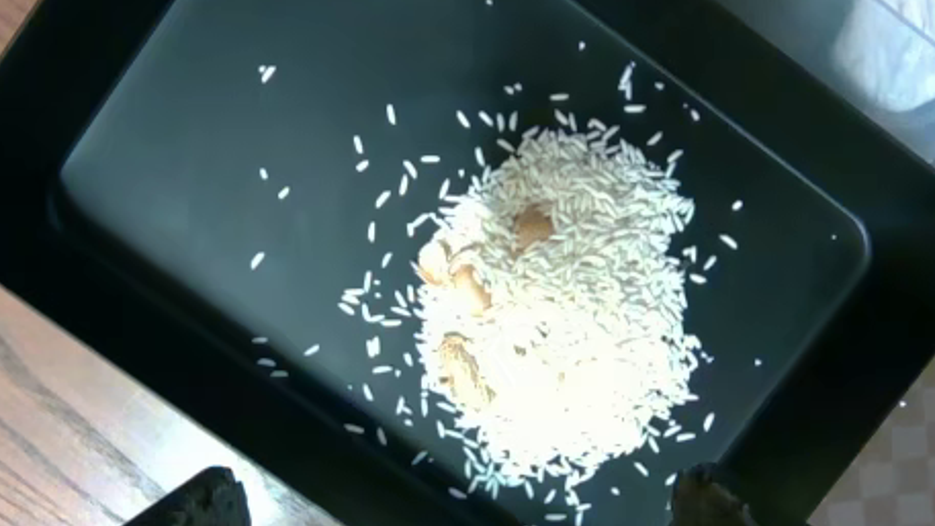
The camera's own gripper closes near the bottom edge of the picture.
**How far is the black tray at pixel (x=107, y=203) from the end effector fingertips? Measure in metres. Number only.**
0.185

